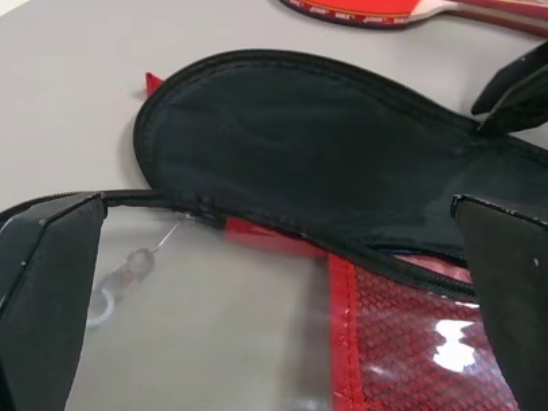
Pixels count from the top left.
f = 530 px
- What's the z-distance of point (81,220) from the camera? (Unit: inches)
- 3.4 inches
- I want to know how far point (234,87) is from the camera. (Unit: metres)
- 0.335 metres
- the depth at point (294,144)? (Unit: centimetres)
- 30.8 centimetres
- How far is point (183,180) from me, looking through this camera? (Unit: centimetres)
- 27.2 centimetres
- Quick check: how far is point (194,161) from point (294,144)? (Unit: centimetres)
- 6.1 centimetres
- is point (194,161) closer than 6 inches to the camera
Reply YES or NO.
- NO
